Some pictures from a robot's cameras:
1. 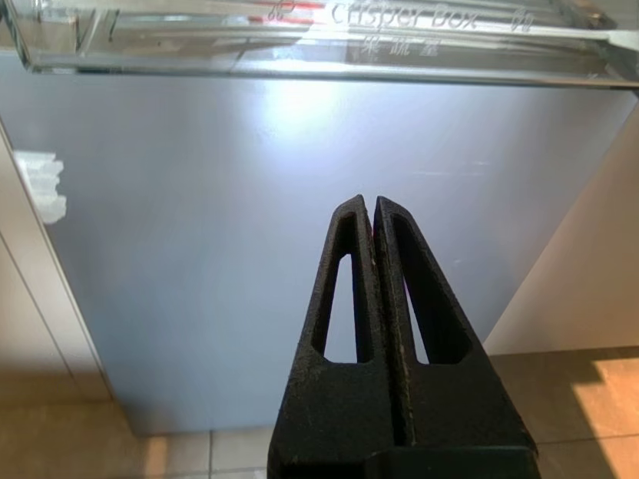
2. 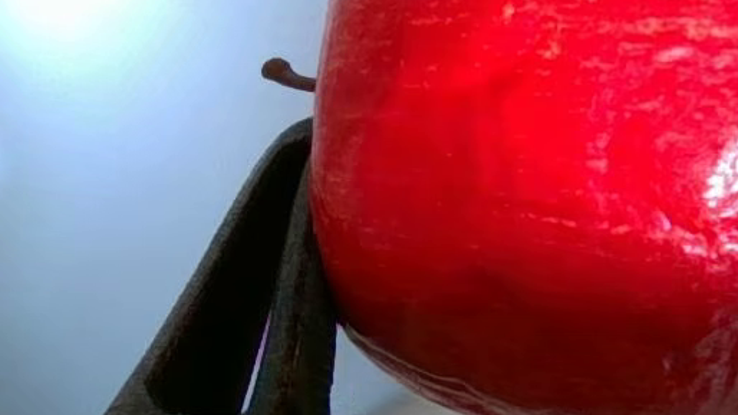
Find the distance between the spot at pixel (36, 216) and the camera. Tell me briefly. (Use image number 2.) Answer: The spot at pixel (36, 216) appears at a camera distance of 72.6 cm.
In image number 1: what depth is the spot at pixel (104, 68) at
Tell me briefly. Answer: Relative to the camera, the spot at pixel (104, 68) sits at a depth of 31.1 cm.
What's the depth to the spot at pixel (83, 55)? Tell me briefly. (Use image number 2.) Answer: The spot at pixel (83, 55) sits 66.3 cm from the camera.
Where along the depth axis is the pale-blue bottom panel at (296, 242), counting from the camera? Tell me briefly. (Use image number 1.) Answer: In camera coordinates, the pale-blue bottom panel at (296, 242) has a depth of 59.8 cm.
